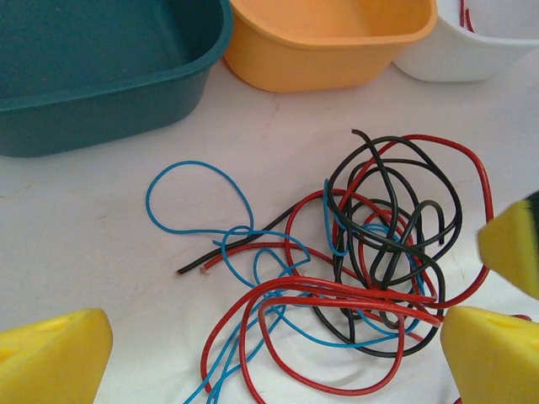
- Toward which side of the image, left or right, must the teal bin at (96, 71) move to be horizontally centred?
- Right.
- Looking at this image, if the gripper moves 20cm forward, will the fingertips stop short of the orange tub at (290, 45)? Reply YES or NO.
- NO.
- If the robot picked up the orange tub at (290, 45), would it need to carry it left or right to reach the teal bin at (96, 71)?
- Left.
